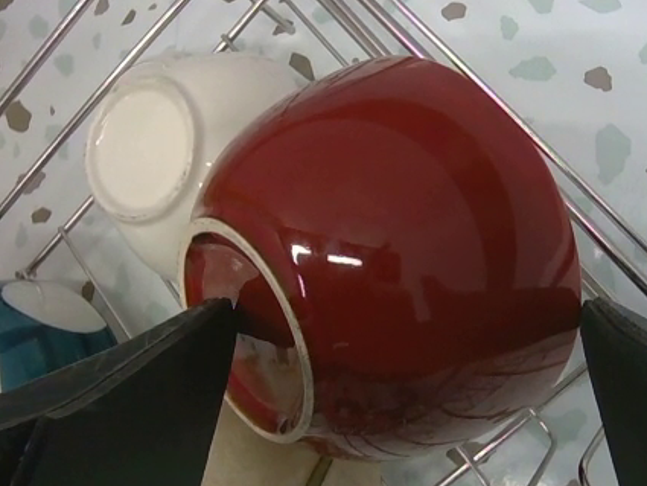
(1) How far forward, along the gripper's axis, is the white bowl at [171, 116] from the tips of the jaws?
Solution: 8.4 cm.
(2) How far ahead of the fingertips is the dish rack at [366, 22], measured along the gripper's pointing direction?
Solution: 15.7 cm.
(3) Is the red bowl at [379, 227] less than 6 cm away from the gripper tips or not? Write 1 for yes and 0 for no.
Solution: 1
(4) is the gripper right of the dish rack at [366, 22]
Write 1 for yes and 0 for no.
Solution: 1
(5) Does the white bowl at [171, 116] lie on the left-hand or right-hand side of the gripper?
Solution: Left.
